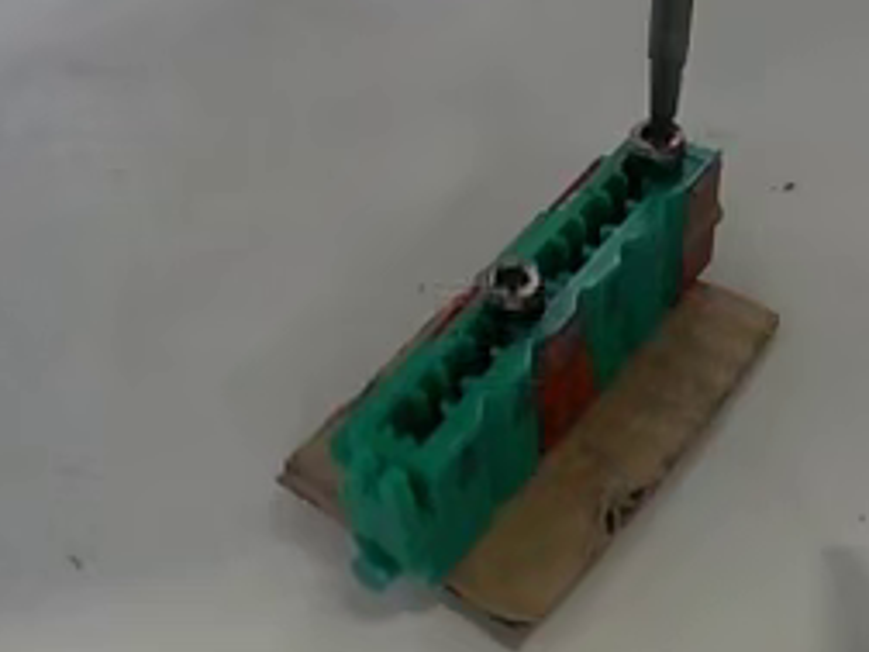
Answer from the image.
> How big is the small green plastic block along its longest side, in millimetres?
46
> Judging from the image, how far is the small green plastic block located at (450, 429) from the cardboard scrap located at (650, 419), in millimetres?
25
